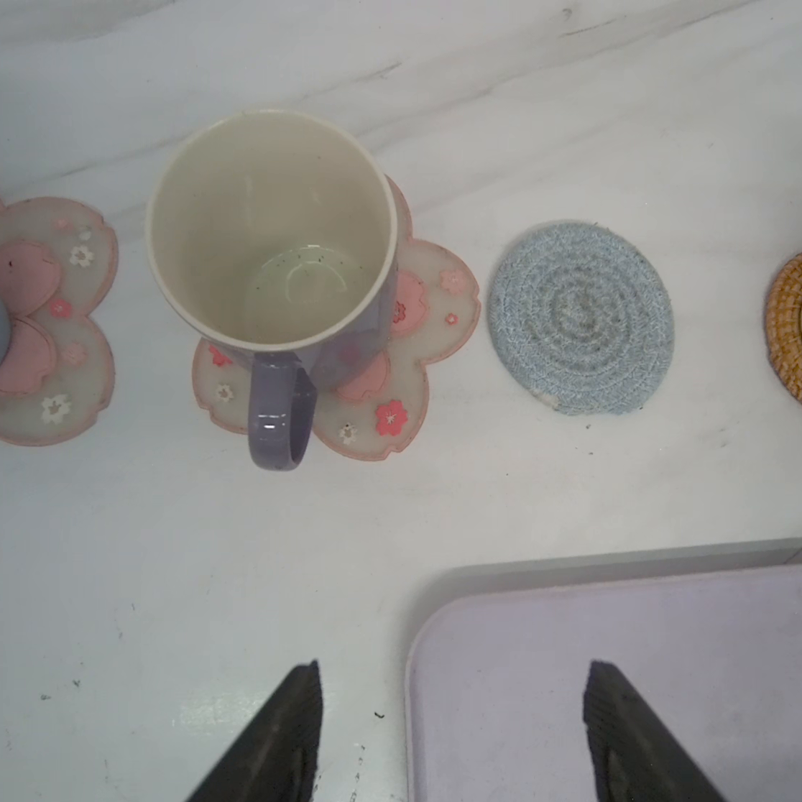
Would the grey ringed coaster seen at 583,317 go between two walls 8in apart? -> yep
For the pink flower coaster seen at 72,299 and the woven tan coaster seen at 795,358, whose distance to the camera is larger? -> woven tan coaster
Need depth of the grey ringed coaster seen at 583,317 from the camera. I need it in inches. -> 11
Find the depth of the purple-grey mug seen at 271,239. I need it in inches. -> 10
